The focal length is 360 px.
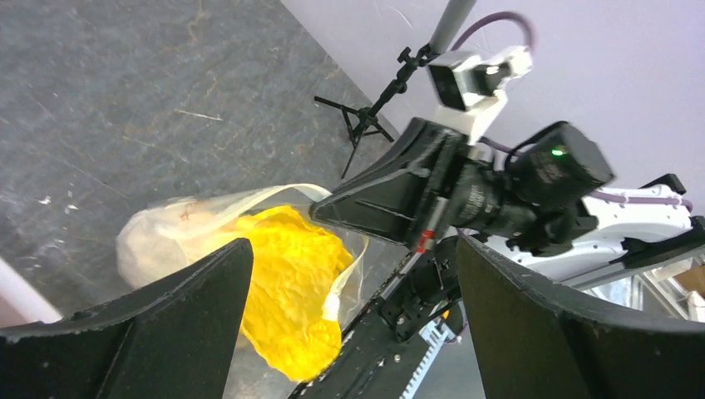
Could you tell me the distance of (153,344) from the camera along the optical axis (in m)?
0.08

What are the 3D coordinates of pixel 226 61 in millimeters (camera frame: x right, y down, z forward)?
(-236, -249, 640)

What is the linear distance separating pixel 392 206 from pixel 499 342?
0.615 ft

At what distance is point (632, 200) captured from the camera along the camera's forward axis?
40.7cm

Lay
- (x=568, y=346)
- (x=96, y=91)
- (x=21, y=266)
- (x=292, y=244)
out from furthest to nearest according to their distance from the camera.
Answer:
(x=96, y=91), (x=21, y=266), (x=292, y=244), (x=568, y=346)

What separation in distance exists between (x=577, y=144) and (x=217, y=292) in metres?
0.28

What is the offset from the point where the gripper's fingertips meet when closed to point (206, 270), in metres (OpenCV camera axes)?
(-0.042, 0.002, -0.044)

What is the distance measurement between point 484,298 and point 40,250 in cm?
45.3

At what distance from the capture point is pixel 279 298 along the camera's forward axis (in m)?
0.27

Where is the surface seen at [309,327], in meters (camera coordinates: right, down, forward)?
(-0.039, 0.101, 0.286)

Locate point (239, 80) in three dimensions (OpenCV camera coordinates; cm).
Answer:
(-21.0, -21.3, 63.3)

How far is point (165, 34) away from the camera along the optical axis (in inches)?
23.52

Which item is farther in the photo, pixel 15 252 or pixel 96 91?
pixel 96 91

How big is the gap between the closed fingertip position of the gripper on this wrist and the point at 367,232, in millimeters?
138

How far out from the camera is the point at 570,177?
0.887ft

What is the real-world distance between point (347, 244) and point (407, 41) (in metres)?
0.45

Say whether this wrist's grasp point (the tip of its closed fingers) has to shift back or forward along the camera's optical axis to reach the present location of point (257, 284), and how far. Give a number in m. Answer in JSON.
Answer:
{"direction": "forward", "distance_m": 0.110}

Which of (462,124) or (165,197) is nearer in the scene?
(462,124)

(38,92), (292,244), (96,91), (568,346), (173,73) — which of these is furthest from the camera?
(173,73)

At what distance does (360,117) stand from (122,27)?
408mm

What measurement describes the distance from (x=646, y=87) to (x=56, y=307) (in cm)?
83.7

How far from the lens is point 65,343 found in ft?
0.17

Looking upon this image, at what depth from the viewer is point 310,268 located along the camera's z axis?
0.918 feet

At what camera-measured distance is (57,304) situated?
0.36 meters

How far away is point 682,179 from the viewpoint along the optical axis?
23.49 inches

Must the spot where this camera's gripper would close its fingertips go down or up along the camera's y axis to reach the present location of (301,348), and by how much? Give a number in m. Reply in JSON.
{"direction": "down", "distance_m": 0.095}
